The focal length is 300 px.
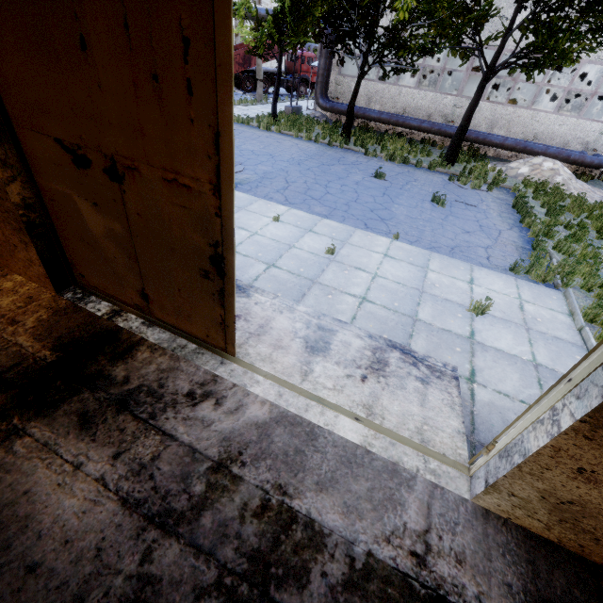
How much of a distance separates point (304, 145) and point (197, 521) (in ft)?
51.8

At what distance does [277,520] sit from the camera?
2523 millimetres

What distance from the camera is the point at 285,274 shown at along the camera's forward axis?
19.9 ft

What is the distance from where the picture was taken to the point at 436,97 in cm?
1912

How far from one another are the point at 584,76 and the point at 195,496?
1454 inches

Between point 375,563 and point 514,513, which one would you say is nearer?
point 375,563

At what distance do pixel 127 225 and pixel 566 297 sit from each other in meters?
8.59

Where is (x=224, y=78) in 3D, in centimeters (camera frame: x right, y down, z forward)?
(-51, -148, 201)

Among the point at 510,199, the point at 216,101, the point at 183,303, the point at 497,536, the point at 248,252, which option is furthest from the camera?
the point at 510,199

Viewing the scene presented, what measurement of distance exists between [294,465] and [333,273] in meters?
4.11

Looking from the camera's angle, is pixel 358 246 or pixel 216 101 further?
pixel 358 246

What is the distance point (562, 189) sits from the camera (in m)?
13.2

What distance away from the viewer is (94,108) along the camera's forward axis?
2.59m

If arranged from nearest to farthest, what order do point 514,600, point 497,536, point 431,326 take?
point 514,600, point 497,536, point 431,326

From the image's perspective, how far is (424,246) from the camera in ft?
25.9

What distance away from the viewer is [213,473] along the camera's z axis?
8.98 ft

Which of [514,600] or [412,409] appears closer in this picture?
[514,600]

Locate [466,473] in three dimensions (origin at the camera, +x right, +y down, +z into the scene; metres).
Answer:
(1.65, 1.72, 3.01)

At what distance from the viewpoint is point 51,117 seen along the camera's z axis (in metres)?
2.86

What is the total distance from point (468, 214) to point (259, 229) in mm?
7414

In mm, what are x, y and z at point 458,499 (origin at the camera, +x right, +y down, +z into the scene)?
(1475, 1864, 2834)

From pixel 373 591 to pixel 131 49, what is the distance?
4359mm

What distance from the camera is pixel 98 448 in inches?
109
